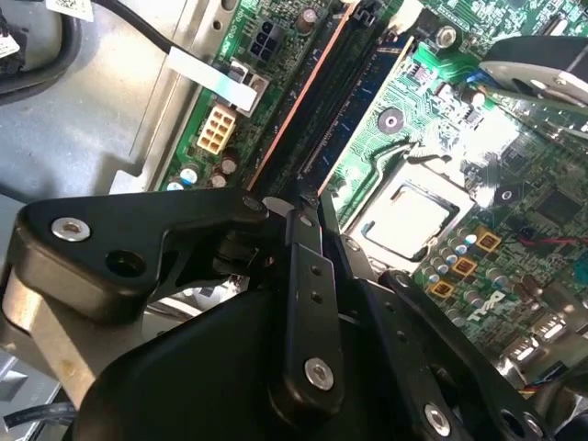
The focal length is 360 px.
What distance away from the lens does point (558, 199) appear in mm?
187

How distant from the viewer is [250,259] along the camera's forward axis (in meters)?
0.11

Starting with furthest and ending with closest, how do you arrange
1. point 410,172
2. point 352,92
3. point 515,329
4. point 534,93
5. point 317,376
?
point 515,329 → point 410,172 → point 352,92 → point 534,93 → point 317,376

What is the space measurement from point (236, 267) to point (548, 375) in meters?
0.19

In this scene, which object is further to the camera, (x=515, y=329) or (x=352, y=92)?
(x=515, y=329)

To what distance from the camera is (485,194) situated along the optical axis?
18.5 centimetres

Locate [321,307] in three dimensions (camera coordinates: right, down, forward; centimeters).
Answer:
(0.6, 2.0, 8.1)

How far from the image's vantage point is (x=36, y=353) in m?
0.07

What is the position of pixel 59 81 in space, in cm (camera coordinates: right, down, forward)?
(-10.9, -6.5, 16.8)

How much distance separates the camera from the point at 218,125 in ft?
0.50

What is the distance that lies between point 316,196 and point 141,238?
0.279 feet

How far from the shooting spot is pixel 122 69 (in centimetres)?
16.7

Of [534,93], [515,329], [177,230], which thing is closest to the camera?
[177,230]

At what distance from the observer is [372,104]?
13.2 cm

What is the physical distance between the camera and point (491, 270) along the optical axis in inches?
8.18

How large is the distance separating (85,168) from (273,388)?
173 mm

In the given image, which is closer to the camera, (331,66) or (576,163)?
(331,66)

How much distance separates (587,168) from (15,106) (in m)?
0.28

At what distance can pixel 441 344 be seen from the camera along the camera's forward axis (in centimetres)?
9.7

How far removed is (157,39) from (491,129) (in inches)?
5.93

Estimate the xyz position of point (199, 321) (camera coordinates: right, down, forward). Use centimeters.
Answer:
(-1.9, 2.0, 7.2)

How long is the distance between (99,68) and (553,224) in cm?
24.4

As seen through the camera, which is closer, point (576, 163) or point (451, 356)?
point (451, 356)
